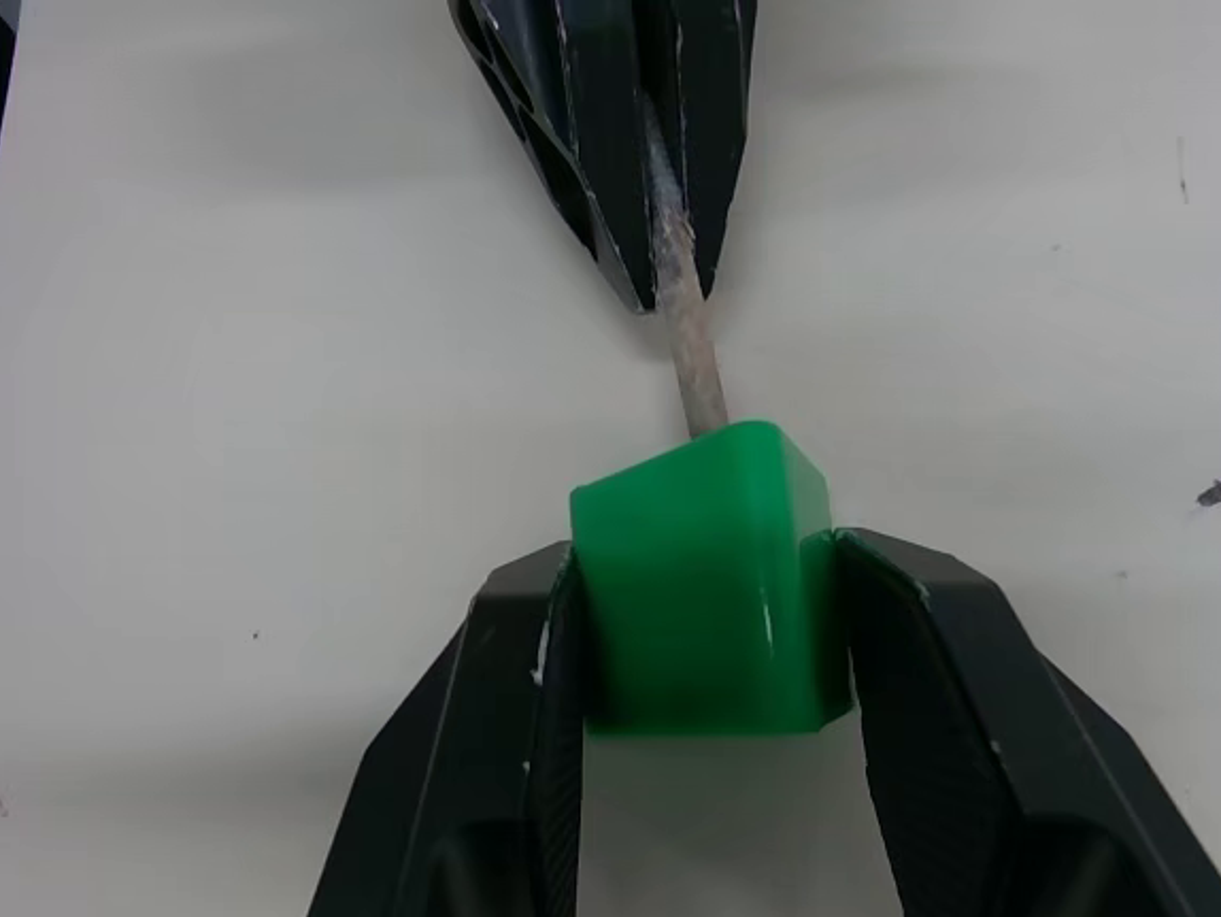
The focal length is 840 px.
### 1.2 cm wide hole, the green block seen at (x=705, y=575) pass or not
Return JSON.
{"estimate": false}

### Estimate depth: the green block seen at (x=705, y=575). In cm, please. A rough figure will do. Return JSON.
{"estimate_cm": 8}

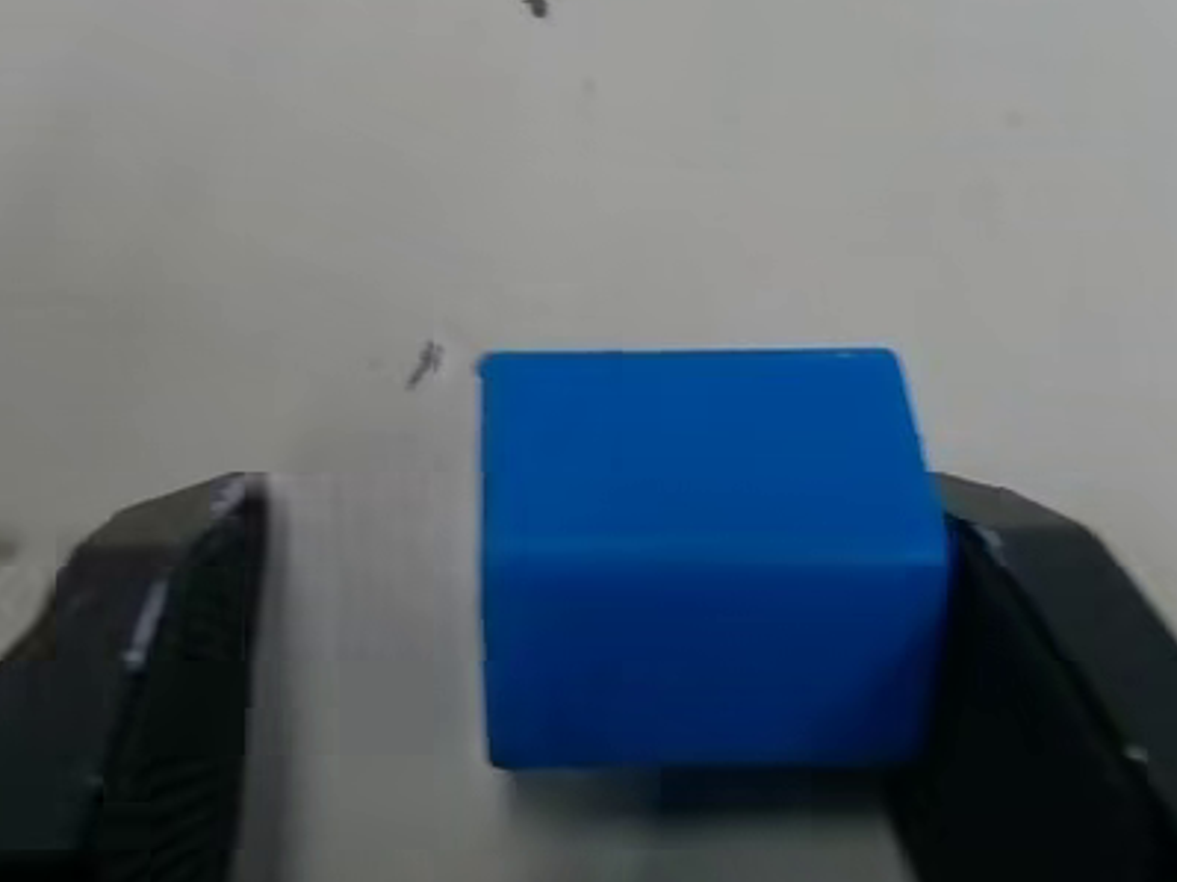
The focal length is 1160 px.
### Estimate depth: the dark blue block seen at (x=706, y=556). In cm, please. A rough figure will do. Return JSON.
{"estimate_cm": 7}

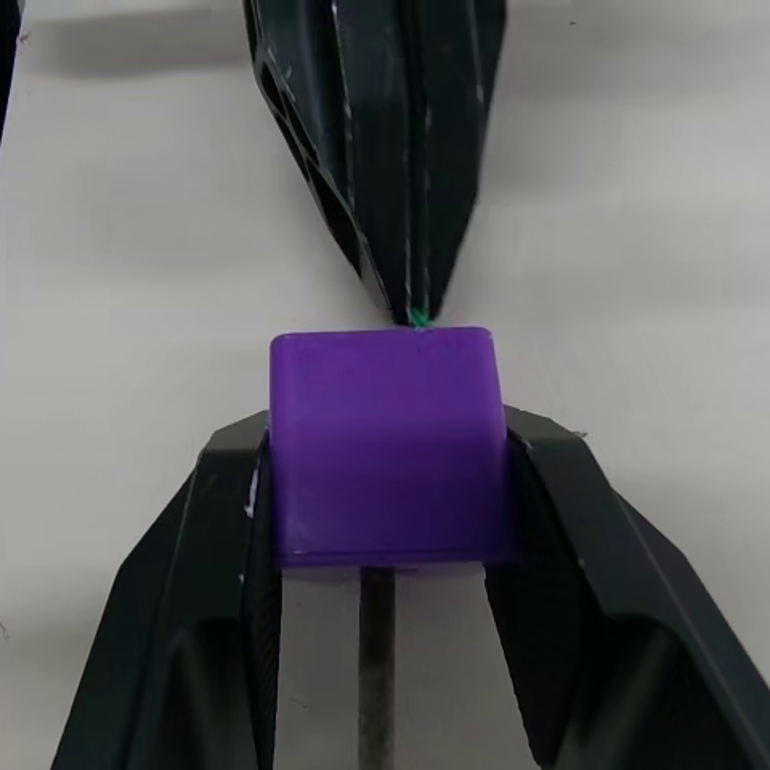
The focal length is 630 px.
### Estimate depth: the small purple plastic cube seen at (x=385, y=446). In cm, please. A rough figure will do. Return JSON.
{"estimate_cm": 8}

